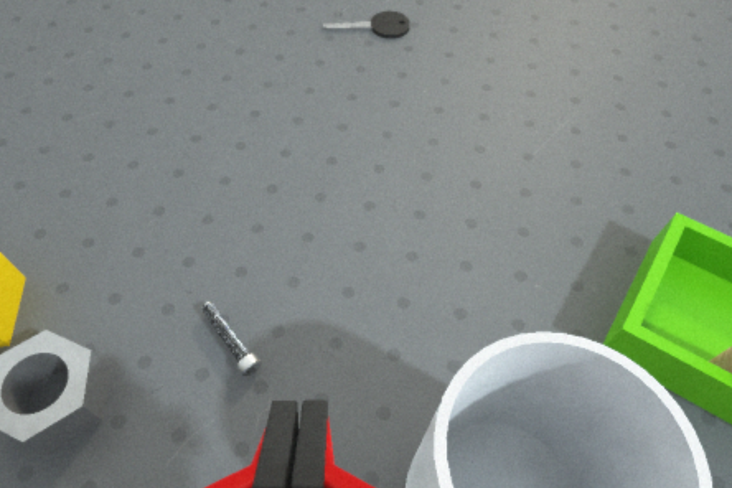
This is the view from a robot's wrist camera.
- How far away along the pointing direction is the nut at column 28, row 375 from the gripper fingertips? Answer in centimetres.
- ~9.0 cm.
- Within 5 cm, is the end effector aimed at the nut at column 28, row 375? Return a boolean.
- False
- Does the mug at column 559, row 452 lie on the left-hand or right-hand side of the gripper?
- Right.
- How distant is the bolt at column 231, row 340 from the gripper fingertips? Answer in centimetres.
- ~11.3 cm.
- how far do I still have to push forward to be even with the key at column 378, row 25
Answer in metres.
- ~0.277 m.
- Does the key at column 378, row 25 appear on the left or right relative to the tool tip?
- Right.
